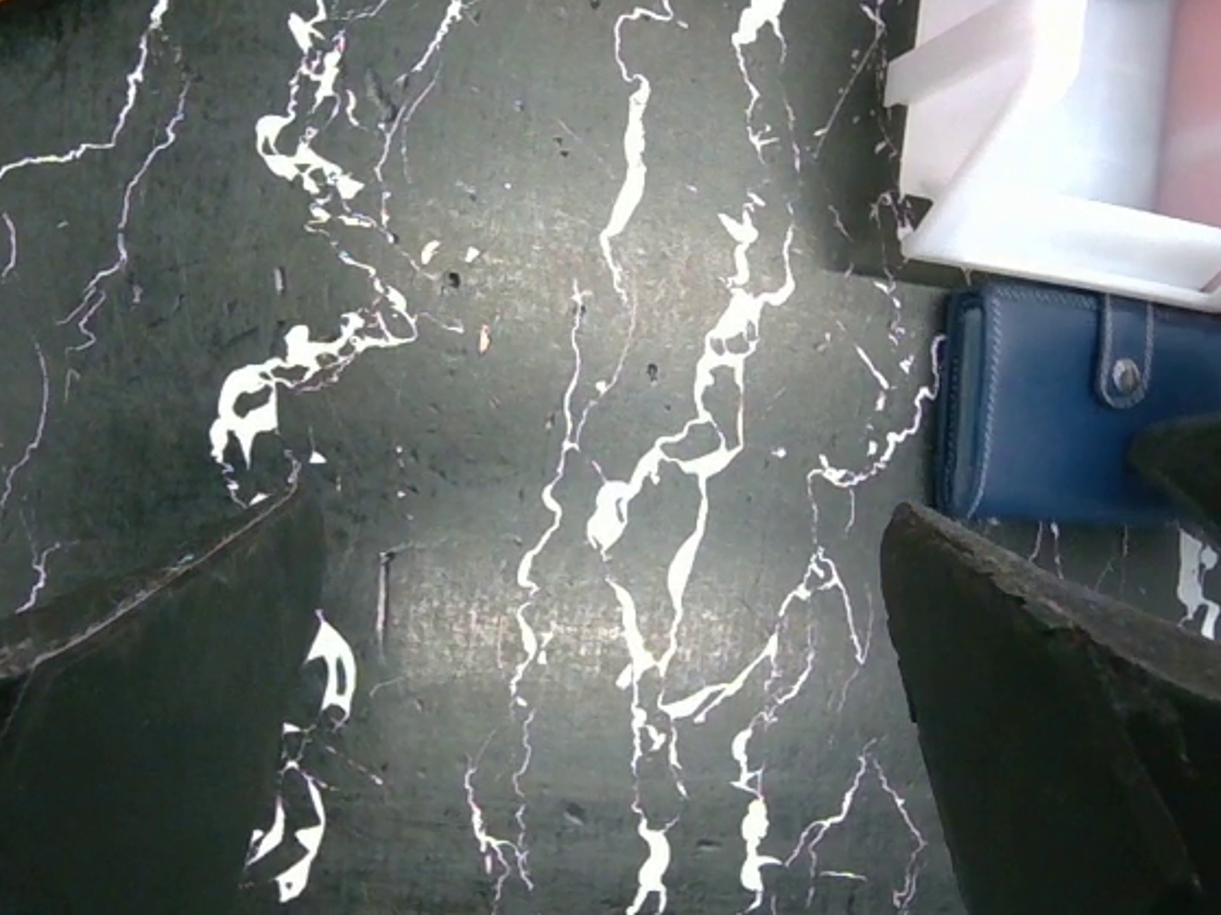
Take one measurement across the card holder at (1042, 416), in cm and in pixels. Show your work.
True span ≈ 7.3 cm
Opposite edges: (1071, 522), (1098, 294)
Apparent span = √((1098 − 1071)² + (522 − 294)²) = 230 px
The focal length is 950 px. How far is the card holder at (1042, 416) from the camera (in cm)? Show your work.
Depth = focal length × true span ÷ apparent span = 950 × 7.3 ÷ 230 = 30.2 cm
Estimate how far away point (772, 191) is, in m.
0.291
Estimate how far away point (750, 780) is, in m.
0.296
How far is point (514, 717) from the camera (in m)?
0.276
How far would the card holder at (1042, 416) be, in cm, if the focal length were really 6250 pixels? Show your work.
Depth = focal length × true span ÷ apparent span = 6250 × 7.3 ÷ 230 = 198.4 cm
